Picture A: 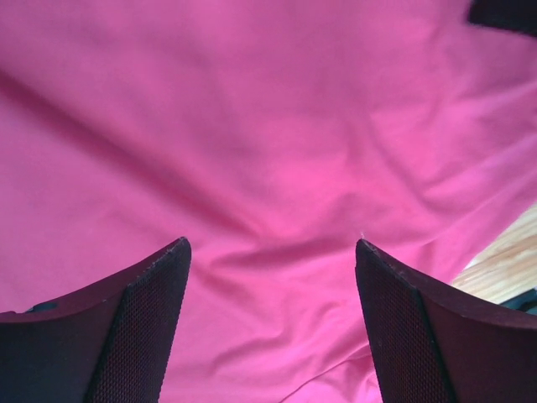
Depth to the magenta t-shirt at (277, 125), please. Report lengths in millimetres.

207 mm

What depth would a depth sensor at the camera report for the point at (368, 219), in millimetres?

253 mm

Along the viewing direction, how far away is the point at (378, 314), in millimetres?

114 mm

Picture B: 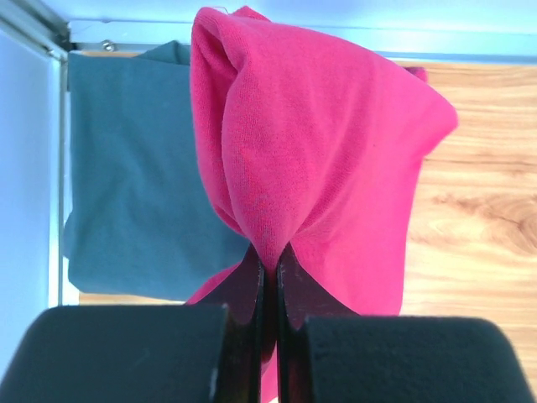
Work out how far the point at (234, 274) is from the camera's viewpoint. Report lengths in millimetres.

103 mm

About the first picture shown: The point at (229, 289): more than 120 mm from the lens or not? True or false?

true

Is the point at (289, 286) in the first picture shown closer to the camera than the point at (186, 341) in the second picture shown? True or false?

false

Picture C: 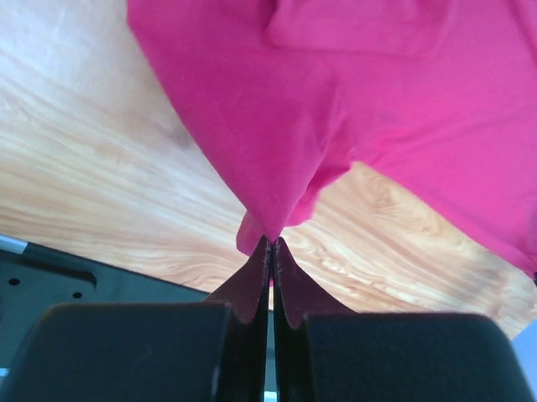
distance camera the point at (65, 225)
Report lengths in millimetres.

223 mm

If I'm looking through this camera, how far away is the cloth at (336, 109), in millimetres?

250 mm

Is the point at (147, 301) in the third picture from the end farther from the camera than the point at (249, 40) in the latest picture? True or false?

false

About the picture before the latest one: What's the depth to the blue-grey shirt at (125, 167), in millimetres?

280 mm

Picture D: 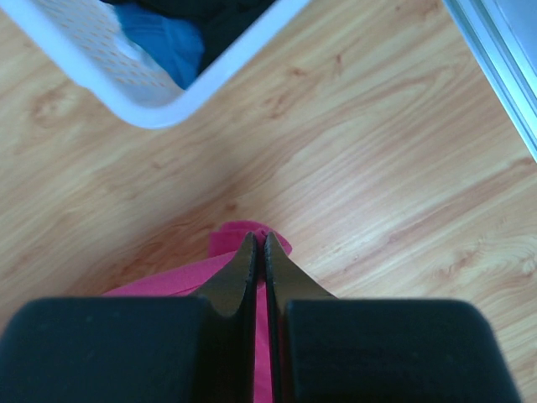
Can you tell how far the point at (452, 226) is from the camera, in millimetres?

308 mm

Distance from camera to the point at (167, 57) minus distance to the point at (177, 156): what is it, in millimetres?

-65 mm

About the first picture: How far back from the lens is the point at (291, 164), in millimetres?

220 mm

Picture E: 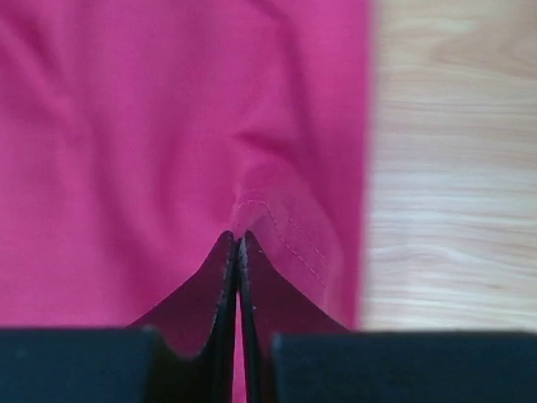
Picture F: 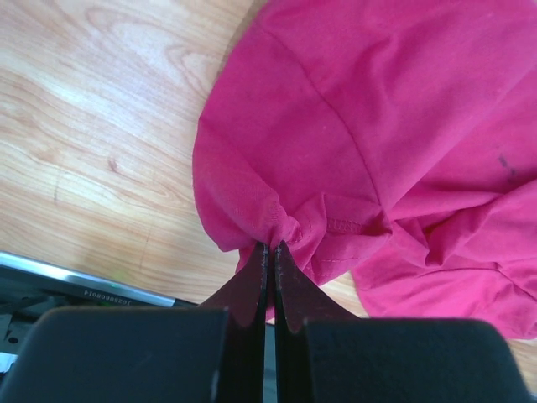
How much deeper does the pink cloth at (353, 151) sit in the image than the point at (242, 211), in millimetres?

60 mm

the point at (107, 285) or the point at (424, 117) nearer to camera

the point at (424, 117)

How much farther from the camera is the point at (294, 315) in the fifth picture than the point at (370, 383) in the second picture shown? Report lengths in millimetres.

58 mm

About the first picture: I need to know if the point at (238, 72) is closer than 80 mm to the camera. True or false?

false

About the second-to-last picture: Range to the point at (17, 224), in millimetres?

204 mm

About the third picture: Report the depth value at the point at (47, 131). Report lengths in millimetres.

191 mm

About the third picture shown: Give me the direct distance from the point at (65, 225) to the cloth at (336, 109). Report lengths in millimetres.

211 mm

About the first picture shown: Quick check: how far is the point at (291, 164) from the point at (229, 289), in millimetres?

108 mm

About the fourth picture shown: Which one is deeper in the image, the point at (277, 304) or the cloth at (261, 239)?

the cloth at (261, 239)

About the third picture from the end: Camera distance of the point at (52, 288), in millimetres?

338 mm

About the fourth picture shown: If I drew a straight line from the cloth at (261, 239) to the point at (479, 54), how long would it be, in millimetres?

288 mm

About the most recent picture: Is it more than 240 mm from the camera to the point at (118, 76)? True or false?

false

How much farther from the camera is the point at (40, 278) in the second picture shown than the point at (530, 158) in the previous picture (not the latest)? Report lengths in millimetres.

121 mm

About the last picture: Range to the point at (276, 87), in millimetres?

201 mm

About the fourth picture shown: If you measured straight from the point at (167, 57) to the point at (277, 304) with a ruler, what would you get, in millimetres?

235 mm

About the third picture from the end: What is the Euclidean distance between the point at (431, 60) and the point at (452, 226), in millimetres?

155 mm

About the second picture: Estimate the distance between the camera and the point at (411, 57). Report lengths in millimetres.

309 mm

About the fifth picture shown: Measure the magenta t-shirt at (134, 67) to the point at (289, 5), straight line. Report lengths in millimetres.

64 mm

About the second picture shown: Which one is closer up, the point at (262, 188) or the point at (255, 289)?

the point at (255, 289)

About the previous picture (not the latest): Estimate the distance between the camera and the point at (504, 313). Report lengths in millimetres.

206 mm

